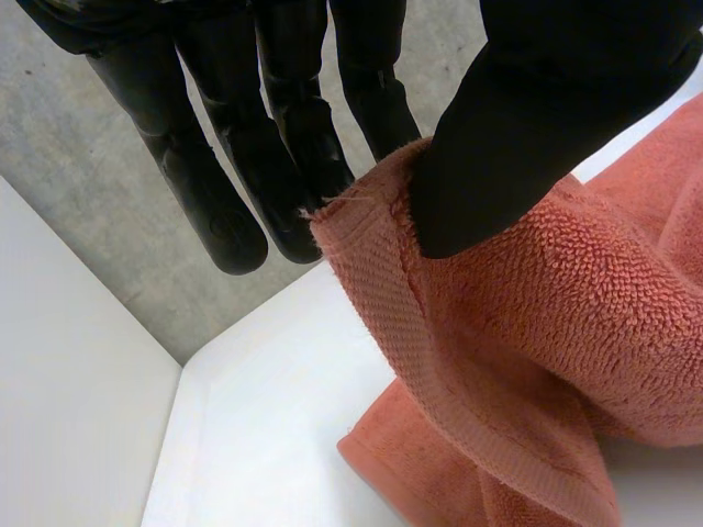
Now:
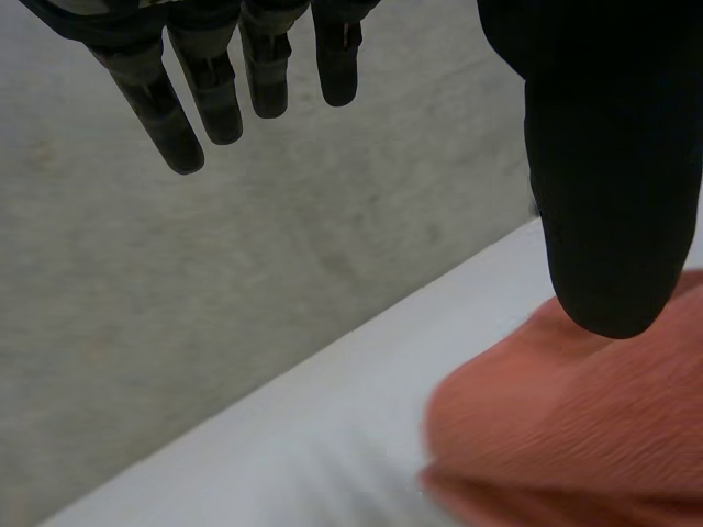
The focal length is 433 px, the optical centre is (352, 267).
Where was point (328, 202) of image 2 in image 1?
[419, 56]
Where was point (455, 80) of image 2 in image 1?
out of view
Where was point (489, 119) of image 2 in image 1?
out of view
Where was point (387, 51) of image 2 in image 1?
out of view
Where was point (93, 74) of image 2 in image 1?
out of view
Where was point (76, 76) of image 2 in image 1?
out of view
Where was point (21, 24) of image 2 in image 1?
out of view
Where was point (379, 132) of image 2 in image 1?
out of view
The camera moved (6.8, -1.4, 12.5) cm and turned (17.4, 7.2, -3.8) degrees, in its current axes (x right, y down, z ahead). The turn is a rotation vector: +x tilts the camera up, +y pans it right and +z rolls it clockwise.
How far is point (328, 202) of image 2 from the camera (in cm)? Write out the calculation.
In image 1: (419, 56)
Lens distortion: small
With the camera's turn undone = (419, 56) rotated by (-17.4, -7.2, 3.8) degrees = (369, 206)
Disparity in x = 369 - 328 = 41 px
Pixels from centre = 369 - 352 = 17 px
Depth = (focal length * move right - pixels from centre * move ahead) / disparity = (433 * 6.8 - 17 * 12.5) / 41 = (2944.4 - 212.5) / 41 = 2731.9 / 41 = 66.6 cm
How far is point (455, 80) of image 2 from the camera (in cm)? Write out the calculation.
In image 1: out of view, so can't triangulate
Depth ~ 75.7 cm
